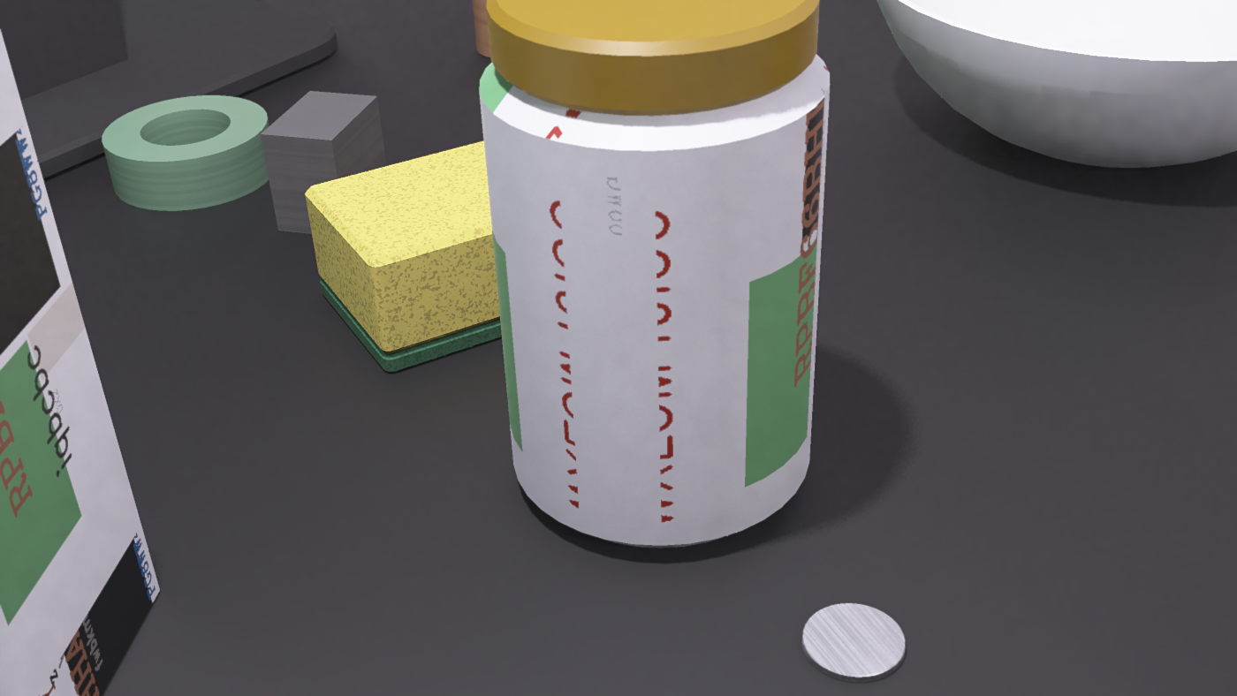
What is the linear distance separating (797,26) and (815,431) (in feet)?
0.422

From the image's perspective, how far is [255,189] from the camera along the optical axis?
500 mm

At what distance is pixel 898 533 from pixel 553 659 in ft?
0.295

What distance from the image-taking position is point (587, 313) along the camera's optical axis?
0.958 feet

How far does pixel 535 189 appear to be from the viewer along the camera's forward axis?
283 millimetres

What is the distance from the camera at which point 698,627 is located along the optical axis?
1.011 feet

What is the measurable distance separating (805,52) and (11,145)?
15.2cm

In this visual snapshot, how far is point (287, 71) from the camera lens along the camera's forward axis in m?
0.588

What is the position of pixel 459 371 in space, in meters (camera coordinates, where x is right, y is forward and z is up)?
(-0.046, 0.397, -0.007)

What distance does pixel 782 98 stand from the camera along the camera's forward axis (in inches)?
10.95

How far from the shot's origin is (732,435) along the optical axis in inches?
12.18

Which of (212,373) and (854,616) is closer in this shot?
(854,616)

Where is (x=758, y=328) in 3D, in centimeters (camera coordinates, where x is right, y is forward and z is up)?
(3.0, 29.8, 0.4)

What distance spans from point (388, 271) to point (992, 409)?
168mm

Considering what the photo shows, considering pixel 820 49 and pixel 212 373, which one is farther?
pixel 820 49

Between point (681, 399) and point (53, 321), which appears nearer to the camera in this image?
point (53, 321)

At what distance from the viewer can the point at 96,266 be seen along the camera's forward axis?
0.456m
